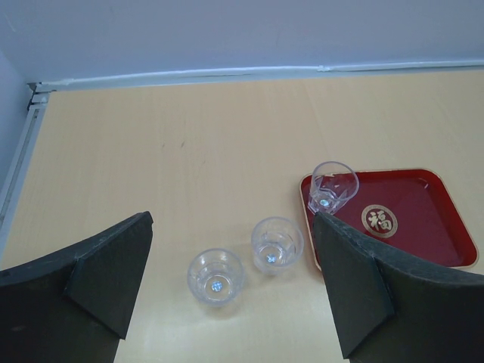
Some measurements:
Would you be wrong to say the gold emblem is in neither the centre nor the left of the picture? No
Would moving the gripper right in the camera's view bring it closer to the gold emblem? Yes
